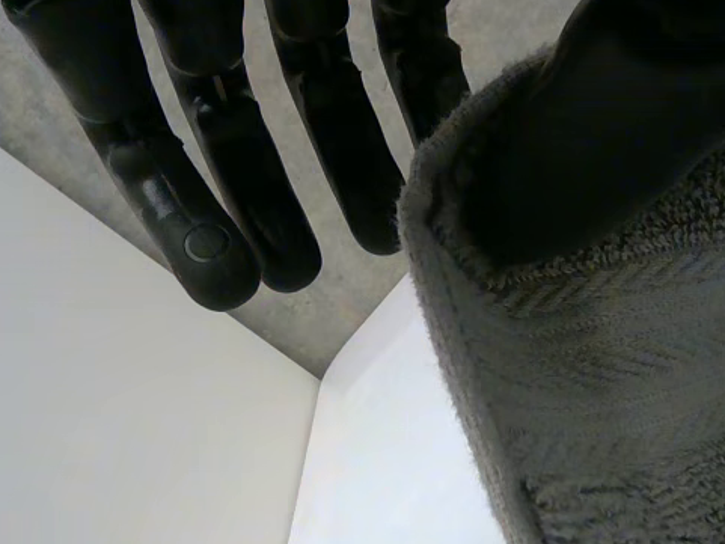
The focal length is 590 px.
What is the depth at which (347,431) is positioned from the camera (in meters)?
0.50

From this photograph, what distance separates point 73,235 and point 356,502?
417mm

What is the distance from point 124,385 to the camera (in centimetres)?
49.4

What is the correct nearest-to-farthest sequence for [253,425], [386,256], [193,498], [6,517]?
[6,517]
[193,498]
[253,425]
[386,256]

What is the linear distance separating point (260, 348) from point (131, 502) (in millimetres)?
293

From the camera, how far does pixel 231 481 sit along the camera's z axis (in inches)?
18.93

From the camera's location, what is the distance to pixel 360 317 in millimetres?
709

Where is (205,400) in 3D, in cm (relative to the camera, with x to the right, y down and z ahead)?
(-14.4, 11.8, 54.6)

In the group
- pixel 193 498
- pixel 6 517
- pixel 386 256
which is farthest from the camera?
pixel 386 256

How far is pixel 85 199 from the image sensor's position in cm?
67.9

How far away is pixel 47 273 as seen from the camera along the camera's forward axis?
1.780 ft

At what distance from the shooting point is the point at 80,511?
376 millimetres

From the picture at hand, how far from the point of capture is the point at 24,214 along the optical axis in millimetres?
590

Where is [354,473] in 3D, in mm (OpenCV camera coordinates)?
(-5, 148, 426)

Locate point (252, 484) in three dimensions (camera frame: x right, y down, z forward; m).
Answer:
(-0.092, 0.179, 0.492)

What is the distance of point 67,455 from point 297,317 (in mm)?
341

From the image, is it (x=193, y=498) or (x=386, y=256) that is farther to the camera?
(x=386, y=256)

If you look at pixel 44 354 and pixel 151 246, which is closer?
pixel 44 354

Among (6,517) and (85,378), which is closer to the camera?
(6,517)

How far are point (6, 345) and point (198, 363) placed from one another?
0.18m

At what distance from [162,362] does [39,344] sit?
0.11 metres

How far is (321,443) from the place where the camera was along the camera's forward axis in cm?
54.1

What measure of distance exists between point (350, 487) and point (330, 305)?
31.3cm
